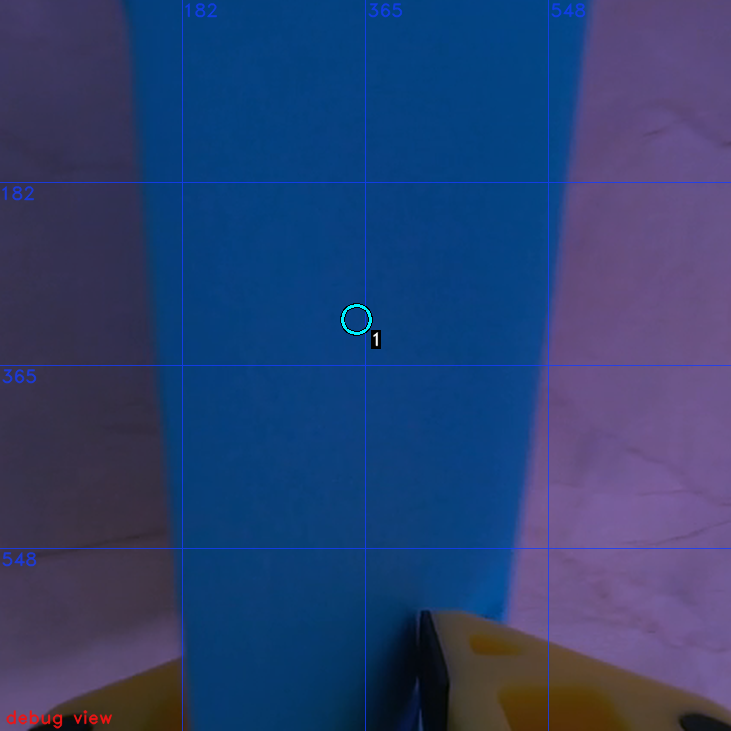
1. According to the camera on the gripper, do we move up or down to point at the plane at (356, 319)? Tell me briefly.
Up.
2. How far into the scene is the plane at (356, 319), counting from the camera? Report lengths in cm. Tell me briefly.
Approximately 9.7 centimetres.
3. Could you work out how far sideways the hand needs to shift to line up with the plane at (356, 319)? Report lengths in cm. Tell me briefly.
About 0.4 centimetres to the left.
